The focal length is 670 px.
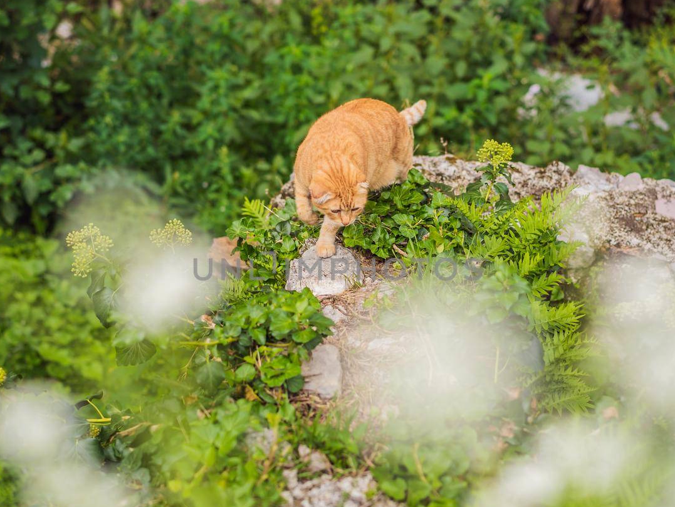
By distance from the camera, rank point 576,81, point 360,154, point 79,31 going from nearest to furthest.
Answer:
point 360,154
point 79,31
point 576,81

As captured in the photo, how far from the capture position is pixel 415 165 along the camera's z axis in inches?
130

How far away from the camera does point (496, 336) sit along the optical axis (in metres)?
2.22

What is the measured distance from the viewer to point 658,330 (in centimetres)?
236

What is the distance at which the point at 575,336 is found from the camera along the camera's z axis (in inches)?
93.3

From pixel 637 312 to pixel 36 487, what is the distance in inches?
85.3

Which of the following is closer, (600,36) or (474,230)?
(474,230)

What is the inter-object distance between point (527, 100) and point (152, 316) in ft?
12.8

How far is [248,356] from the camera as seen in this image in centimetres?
218

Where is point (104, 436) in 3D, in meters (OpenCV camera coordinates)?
(-0.77, 0.61, 2.22)

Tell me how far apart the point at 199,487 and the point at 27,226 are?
12.6ft

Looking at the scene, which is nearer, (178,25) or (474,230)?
(474,230)

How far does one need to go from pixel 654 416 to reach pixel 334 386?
1.13m

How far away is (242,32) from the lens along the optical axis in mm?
5105

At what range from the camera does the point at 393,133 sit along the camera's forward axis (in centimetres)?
273

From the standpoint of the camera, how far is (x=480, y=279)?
90.7 inches

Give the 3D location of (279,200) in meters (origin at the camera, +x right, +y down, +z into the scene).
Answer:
(-0.28, -0.25, 3.25)

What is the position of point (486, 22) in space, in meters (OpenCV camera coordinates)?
(1.06, -1.65, 4.83)

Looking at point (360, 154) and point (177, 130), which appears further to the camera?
point (177, 130)

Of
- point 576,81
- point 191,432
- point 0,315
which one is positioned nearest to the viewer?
point 191,432

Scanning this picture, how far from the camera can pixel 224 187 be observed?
441cm

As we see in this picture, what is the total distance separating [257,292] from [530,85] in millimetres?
2930

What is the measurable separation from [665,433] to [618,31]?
5629 mm
